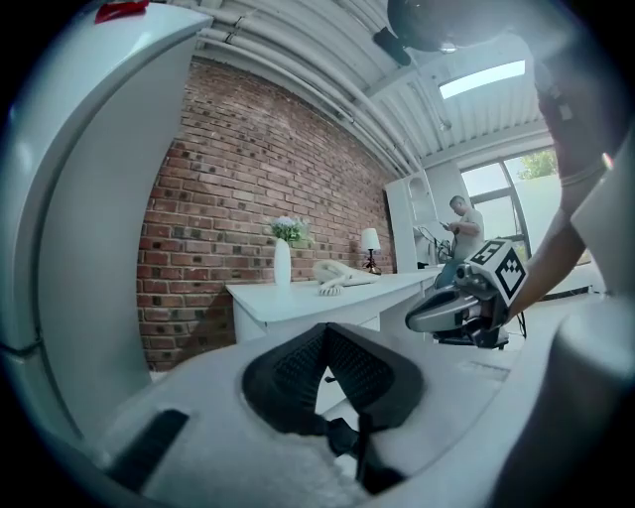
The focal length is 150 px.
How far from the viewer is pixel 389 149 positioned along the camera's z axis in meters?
1.831

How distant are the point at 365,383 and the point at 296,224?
24.81 inches

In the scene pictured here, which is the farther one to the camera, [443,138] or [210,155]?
[443,138]

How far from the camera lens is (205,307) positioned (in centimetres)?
54.3

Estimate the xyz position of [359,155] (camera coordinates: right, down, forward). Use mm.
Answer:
(482, -1187, 1633)

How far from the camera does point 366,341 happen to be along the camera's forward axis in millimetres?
75

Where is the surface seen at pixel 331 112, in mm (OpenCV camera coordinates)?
(132, -1600, 1358)

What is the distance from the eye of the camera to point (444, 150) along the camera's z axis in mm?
1997

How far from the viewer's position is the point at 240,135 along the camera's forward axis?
0.723m

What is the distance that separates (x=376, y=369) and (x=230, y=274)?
734 mm

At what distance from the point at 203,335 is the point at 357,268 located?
1.138 m

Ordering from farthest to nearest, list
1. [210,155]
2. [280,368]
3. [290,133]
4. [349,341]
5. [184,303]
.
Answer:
[290,133] → [210,155] → [184,303] → [349,341] → [280,368]

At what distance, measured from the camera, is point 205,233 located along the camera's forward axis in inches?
23.06

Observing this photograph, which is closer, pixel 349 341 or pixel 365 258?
pixel 349 341

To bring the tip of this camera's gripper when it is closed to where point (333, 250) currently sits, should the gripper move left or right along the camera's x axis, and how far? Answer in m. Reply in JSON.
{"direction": "right", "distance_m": 0.091}

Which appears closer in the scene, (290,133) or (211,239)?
(211,239)

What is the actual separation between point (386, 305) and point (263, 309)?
420mm

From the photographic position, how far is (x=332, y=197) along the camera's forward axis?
3.865 feet

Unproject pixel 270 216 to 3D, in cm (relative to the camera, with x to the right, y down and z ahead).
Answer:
(-28.0, -19.7, 80.9)

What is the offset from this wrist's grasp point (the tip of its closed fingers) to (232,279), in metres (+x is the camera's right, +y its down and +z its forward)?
(-0.418, 0.076, 0.531)

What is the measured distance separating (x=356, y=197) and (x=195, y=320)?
151.8 cm

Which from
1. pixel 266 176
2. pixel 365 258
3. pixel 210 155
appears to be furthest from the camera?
pixel 365 258

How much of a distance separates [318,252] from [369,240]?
16.26 inches

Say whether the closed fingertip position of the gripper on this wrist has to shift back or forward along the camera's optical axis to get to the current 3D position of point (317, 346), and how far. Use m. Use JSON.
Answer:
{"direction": "back", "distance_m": 0.022}

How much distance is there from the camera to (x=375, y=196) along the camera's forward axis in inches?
66.97

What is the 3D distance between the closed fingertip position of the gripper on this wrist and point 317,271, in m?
0.447

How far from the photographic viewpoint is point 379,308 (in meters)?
0.432
